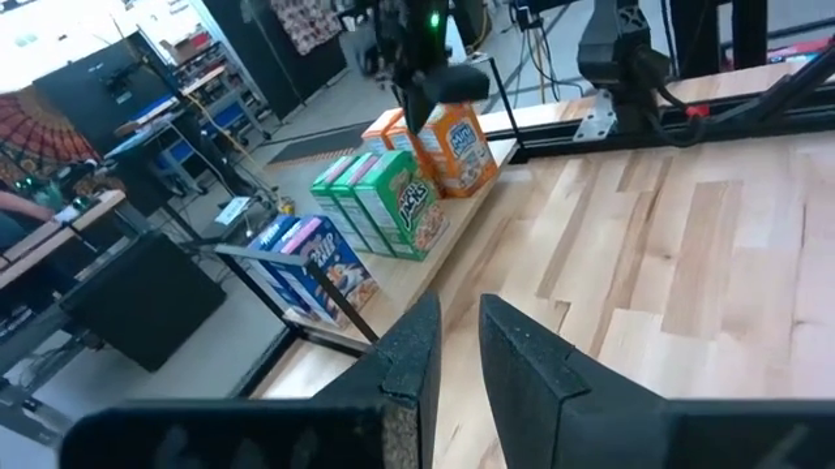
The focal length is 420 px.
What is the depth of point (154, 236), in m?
2.349
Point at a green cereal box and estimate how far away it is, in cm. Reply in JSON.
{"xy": [395, 190], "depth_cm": 49.7}
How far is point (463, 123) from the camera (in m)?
0.569
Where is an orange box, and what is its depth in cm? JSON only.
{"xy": [453, 142], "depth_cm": 55.8}
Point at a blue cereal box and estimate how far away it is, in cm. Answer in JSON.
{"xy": [315, 241], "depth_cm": 46.5}
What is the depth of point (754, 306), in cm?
35.5
